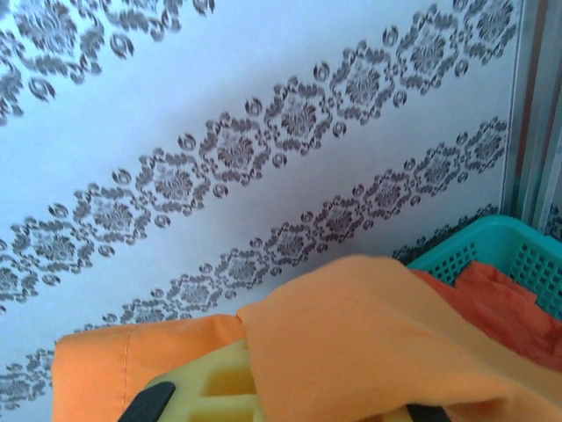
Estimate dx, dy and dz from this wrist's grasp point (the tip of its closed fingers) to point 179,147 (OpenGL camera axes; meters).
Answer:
(-0.081, 0.089, -0.180)

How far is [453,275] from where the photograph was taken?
44.0 centimetres

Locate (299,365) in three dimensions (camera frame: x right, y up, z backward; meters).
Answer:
(0.004, -0.031, -0.070)

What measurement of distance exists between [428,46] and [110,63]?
0.242 m

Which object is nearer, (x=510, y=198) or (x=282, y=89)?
(x=282, y=89)

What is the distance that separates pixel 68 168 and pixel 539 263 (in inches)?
18.92

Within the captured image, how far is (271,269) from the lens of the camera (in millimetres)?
394

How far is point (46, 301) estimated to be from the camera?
1.076 ft

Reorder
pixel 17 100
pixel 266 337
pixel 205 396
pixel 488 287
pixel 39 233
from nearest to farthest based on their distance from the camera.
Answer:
1. pixel 205 396
2. pixel 266 337
3. pixel 17 100
4. pixel 39 233
5. pixel 488 287

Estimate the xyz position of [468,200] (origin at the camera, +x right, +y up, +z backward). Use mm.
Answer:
(228, 18, -419)

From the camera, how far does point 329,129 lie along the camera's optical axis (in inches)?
11.90

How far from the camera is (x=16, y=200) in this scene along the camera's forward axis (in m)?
0.262

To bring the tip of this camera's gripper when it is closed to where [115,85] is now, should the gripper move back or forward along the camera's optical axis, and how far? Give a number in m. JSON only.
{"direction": "forward", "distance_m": 0.139}

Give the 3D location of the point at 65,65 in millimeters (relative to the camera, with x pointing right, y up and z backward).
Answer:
(-137, 95, -217)

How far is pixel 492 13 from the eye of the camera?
0.277m

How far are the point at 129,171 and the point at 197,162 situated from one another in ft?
0.175

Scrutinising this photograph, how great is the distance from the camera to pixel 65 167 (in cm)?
25.7

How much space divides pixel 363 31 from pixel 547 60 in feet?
0.572

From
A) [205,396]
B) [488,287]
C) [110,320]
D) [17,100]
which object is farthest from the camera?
[488,287]

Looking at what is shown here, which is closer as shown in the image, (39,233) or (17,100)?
(17,100)

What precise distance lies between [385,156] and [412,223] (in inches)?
4.61

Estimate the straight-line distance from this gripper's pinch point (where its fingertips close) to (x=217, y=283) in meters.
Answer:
0.301

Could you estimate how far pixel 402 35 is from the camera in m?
0.268

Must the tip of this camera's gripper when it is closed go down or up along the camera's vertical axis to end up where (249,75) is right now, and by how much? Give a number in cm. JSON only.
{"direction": "up", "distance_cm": 13.8}

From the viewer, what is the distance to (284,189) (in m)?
0.329

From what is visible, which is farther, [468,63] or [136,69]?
[468,63]

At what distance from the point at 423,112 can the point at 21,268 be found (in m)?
0.387
